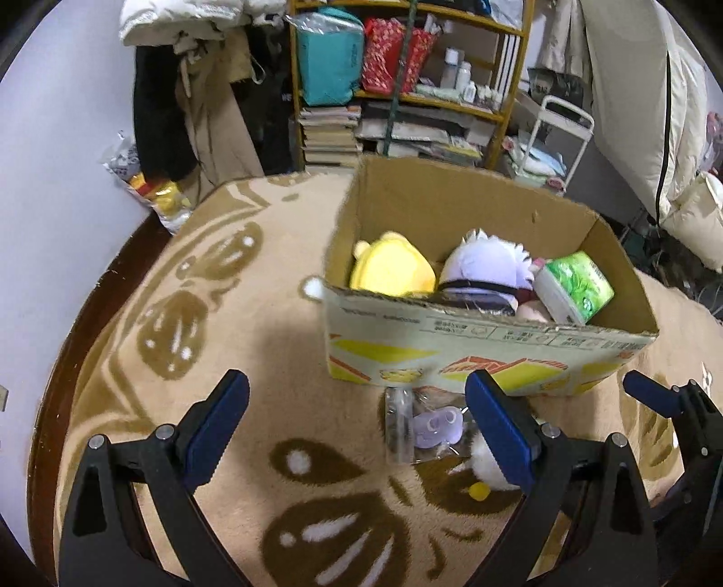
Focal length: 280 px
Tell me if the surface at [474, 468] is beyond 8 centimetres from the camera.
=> yes
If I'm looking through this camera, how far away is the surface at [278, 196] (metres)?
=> 0.363 metres
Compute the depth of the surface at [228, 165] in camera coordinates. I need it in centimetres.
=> 81.6 centimetres
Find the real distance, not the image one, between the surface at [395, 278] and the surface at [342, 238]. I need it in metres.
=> 0.053 metres
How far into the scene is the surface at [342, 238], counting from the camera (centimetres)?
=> 15.6 centimetres
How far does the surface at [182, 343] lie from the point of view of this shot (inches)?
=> 8.9 inches
